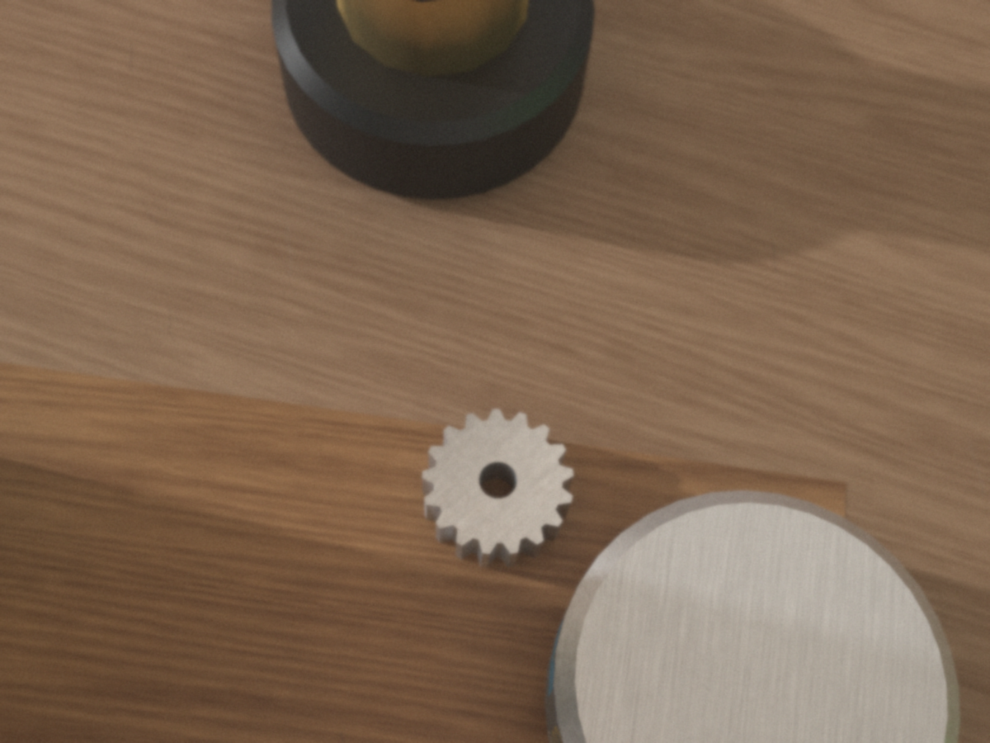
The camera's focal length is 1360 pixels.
**What distance separates point (358, 168) from the camera, in cm? Just the number.**
35

**How far does the gear near (508, 463) lie from the point of view of this shot, in cm? Just the number.**
32

**From the camera, how far is point (80, 161), in cm? Just the number.**
36

**Distance of point (724, 531) from camera < 20 cm? Yes or no?**
no

**Any idea how far point (766, 731) is from the gear near (508, 463), in cm? Just the number.**
8

**What's the range from the camera to point (698, 591), in cm? Just the number.**
29

